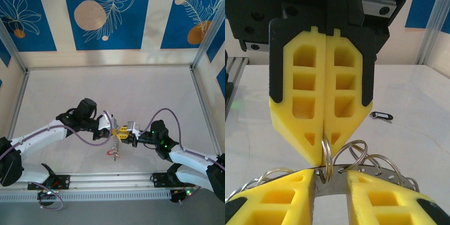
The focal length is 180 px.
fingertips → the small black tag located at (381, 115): 35.5cm
